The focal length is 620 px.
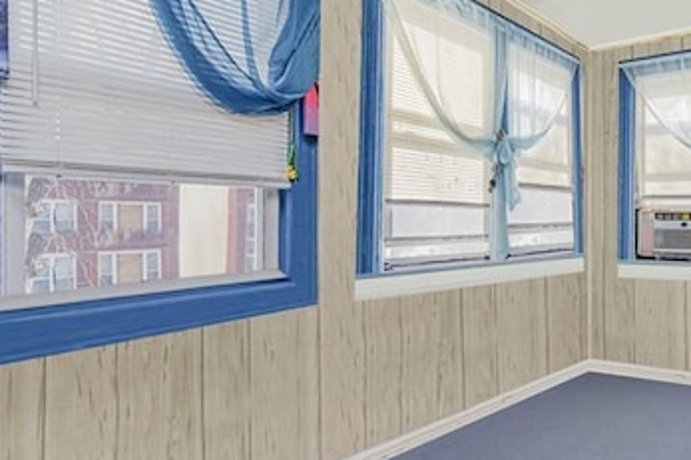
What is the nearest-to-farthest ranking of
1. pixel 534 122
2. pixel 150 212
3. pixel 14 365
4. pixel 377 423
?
pixel 14 365 → pixel 150 212 → pixel 377 423 → pixel 534 122

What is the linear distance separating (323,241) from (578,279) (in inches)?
99.1

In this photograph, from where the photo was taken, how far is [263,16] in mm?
2545

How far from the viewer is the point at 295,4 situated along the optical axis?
2.61 m

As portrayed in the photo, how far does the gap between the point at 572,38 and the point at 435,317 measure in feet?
8.29

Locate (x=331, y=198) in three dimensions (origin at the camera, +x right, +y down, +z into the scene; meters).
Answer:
(-0.05, -0.14, 2.83)

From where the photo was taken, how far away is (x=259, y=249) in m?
2.71

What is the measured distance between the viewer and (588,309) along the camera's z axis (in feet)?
15.1

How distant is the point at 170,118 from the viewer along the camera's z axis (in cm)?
232

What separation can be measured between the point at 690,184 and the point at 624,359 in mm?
1401

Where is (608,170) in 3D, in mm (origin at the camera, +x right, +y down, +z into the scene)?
(2041, -463, 4573)

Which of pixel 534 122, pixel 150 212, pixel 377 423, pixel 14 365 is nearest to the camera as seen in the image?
pixel 14 365

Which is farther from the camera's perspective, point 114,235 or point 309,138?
point 309,138

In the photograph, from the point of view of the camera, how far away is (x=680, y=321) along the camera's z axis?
4178 millimetres

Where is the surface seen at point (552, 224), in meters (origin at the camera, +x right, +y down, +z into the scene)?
(1.48, -0.04, 4.26)

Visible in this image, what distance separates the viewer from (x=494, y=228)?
3.74m

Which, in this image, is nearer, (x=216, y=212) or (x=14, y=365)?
(x=14, y=365)

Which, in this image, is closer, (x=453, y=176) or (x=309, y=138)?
(x=309, y=138)

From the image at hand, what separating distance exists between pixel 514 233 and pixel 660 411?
1.39 metres

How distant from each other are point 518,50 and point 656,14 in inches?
39.2

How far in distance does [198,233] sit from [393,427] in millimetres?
1355

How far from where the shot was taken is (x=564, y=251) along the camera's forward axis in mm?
4356

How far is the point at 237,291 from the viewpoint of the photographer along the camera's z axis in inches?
99.2
